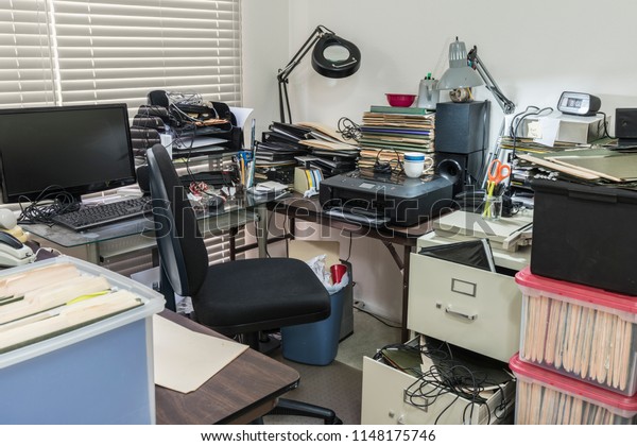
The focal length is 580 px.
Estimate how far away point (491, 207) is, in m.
2.059
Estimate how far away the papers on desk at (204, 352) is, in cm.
118.4
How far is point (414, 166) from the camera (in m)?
2.377
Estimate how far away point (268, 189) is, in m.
2.606
